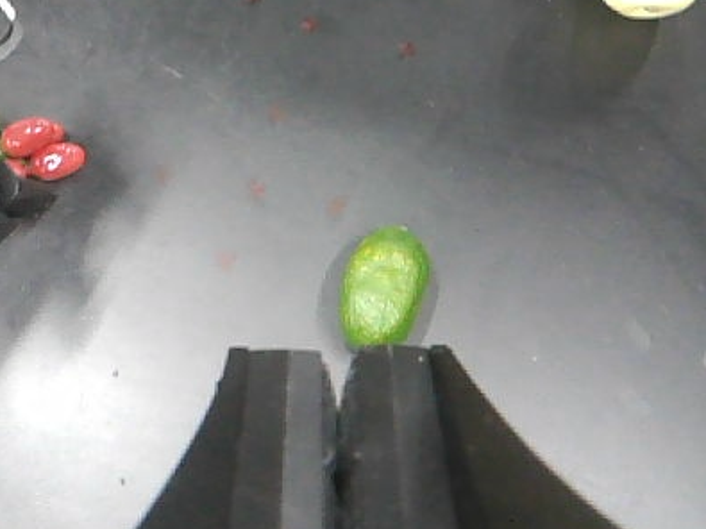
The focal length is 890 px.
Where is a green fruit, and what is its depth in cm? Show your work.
Location: (385, 285)
Edge pixels: (340, 286), (429, 286)
Apparent span = 429 - 340 = 89 px
Actual span: about 5.5 cm
Distance = focal length * actual span / apparent span = 890 * 5.5 / 89 = 55.0 cm
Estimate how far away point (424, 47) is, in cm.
65.5
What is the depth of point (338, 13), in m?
0.663
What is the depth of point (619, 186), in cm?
61.6
